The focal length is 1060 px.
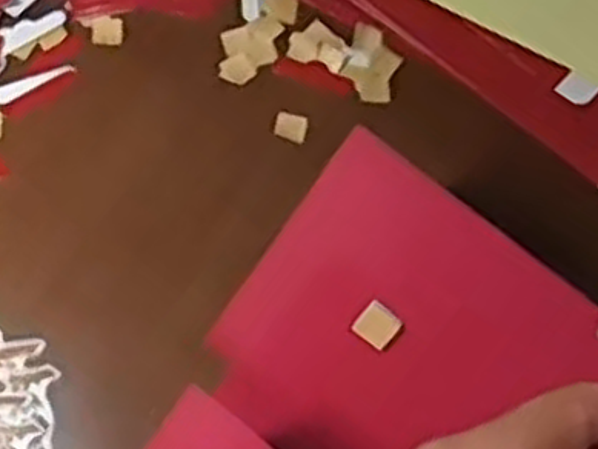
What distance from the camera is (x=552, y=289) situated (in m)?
0.284

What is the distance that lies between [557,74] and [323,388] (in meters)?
0.127

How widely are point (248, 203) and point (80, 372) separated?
7.8 centimetres

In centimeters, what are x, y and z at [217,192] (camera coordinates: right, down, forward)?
(-2.7, -1.1, 35.3)

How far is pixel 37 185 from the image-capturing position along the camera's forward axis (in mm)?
346

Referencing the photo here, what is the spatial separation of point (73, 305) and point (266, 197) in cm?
7.3

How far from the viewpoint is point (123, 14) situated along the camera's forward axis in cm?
36.6

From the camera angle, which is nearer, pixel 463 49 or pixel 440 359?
pixel 440 359

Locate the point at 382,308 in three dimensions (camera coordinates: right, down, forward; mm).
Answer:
(23, 23, 302)

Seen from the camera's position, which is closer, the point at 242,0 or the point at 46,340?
the point at 46,340

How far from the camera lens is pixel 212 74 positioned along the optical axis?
1.196 feet

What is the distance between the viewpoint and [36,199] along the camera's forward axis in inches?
13.58

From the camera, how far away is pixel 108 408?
32.5 cm

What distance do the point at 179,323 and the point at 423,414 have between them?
8.3 cm

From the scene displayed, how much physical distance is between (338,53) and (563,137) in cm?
8.2

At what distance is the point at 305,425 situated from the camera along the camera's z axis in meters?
0.315

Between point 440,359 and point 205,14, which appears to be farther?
point 205,14

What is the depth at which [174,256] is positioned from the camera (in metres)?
0.346

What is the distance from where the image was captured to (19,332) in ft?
1.078

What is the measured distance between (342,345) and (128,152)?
101 mm

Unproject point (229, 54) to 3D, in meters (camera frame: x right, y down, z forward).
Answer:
(-0.024, -0.059, 0.368)
